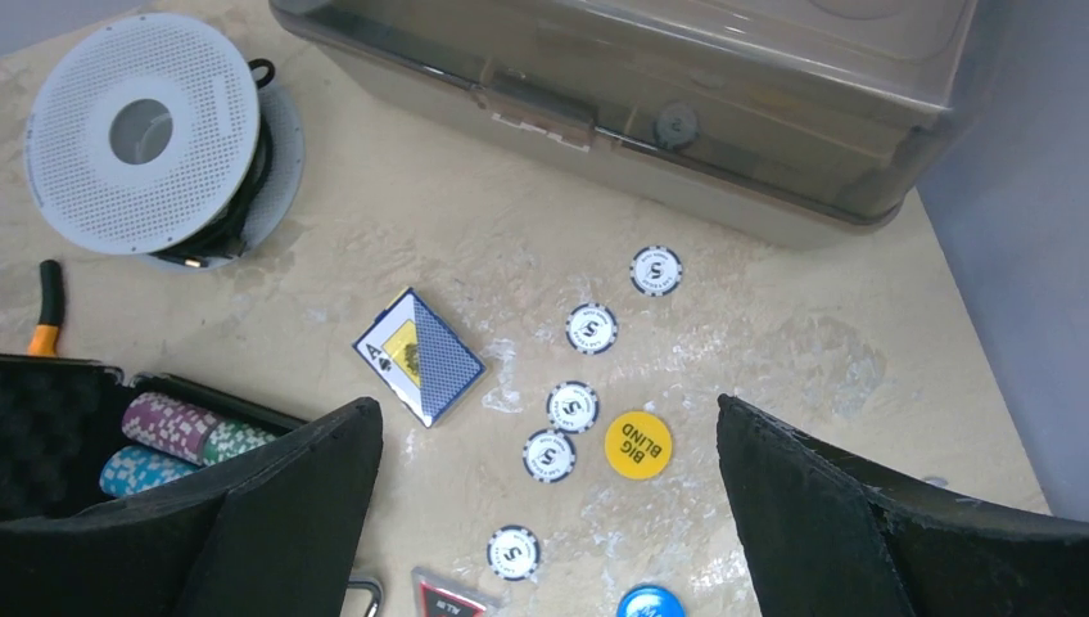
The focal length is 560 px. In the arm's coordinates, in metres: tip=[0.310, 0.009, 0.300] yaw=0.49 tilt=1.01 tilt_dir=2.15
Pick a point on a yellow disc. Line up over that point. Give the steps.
Yellow disc: pixel (637, 436)
Where the gripper would land: (605, 422)
Error right in the picture ≈ 0.024 m
Error up in the picture ≈ -0.010 m
Picture right, in the arm's axes = (cos(yaw), sin(yaw)) = (cos(0.49), sin(0.49)) = (0.882, 0.471)
Picture up, in the arm's axes = (-sin(yaw), cos(yaw)) = (-0.471, 0.882)
Move = error right × picture right + error up × picture up = 0.024 × (0.882, 0.471) + (-0.010) × (-0.471, 0.882) = (0.026, 0.002) m
Goal = tip + move = (0.310, 0.009) + (0.026, 0.002) = (0.336, 0.011) m
Distance to move = √(0.026² + 0.002²) = 0.026 m
Already lined up (within 0.02 m)? 0.026 ≥ 0.02, so no
